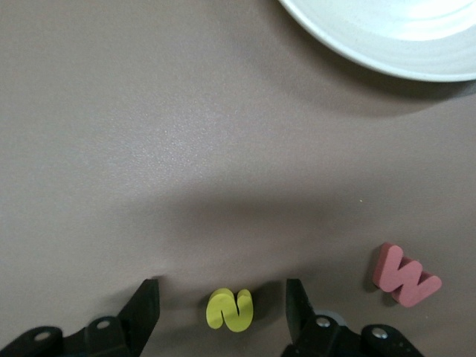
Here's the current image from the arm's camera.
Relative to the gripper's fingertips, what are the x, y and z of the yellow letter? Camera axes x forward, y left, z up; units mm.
(-15, -1, -3)
